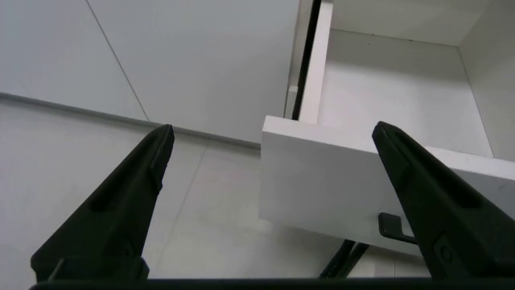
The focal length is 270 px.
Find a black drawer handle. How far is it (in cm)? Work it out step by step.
Location: (390, 225)
Edges: (395, 239), (400, 217)
Size in the image = sqrt((400 - 395)**2 + (239 - 217)**2) = 23 px
Actual size ~ 2.4 cm
Depth = focal length * actual size / size in the image = 270 * 2.4 / 23 = 28.2 cm
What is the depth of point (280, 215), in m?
0.36
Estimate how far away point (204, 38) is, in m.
0.49
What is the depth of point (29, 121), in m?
0.89
